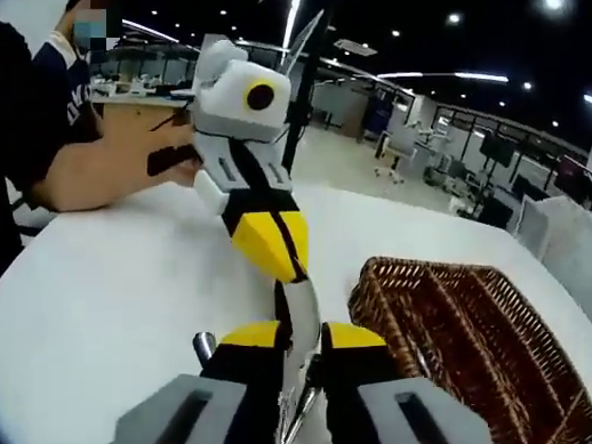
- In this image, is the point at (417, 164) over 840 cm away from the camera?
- no
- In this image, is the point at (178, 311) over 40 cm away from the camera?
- no
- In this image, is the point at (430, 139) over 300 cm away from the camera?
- yes
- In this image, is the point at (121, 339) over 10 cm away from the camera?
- yes
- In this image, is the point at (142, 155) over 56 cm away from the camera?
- no
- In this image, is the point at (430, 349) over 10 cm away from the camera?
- yes
